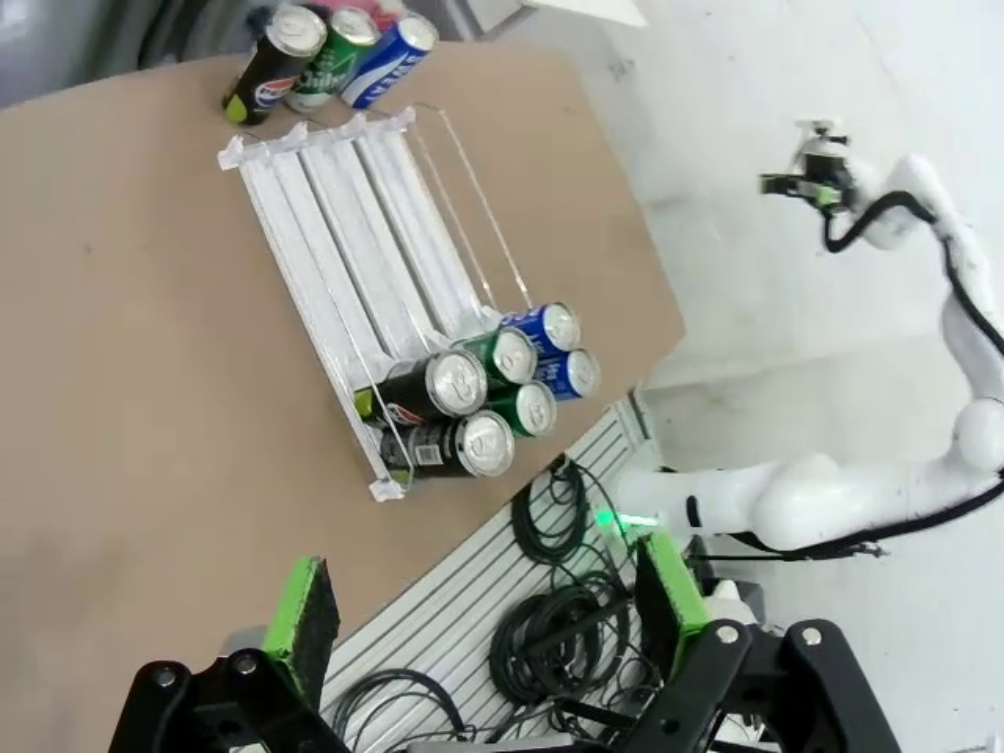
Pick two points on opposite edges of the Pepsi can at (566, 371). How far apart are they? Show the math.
Physical span ~ 4.5 cm
Opposite edges: (563, 354), (572, 398)
Span in the image = sqrt((572 - 563)**2 + (398 - 354)**2) = 45 px
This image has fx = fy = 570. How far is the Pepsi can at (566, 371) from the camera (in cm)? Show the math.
Depth = focal length * physical span / span in the image = 570 * 4.5 / 45 = 57.0 cm
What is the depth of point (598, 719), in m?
0.801
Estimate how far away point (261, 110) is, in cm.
47.9
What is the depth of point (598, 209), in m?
0.895
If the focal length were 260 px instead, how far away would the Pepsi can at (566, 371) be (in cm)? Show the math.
Depth = focal length * physical span / span in the image = 260 * 4.5 / 45 = 26.0 cm
